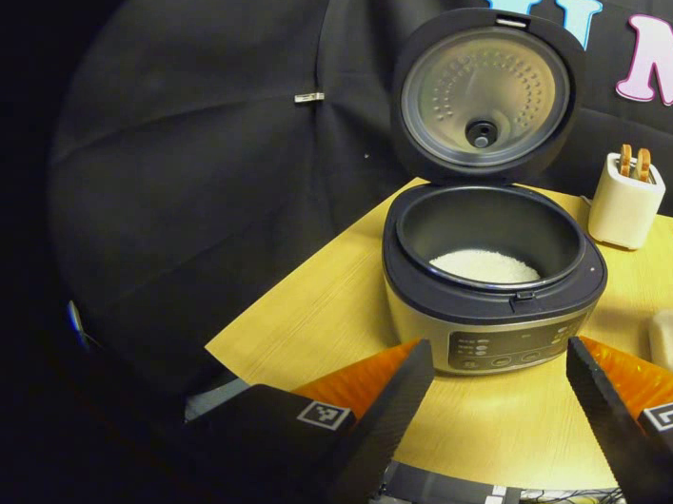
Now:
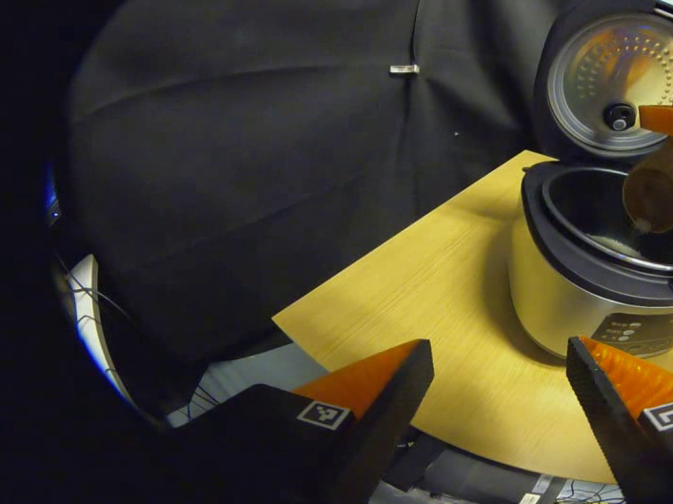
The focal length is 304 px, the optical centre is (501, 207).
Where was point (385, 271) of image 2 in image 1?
[291, 300]
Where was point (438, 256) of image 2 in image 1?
[337, 282]
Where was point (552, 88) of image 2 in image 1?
[407, 112]
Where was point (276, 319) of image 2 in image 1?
[208, 347]
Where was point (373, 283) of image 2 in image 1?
[281, 312]
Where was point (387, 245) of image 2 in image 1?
[293, 275]
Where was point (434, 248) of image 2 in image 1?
[333, 275]
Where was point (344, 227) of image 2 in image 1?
[269, 258]
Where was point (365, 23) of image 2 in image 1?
[269, 55]
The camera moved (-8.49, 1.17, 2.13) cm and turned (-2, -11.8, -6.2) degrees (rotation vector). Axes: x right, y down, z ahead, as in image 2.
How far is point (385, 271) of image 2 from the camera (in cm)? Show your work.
In image 1: (291, 300)
Lens distortion: too large to triangulate
Depth: about 39.2 cm
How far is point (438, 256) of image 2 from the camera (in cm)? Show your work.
In image 1: (337, 282)
Lens distortion: too large to triangulate
Depth: about 43.7 cm
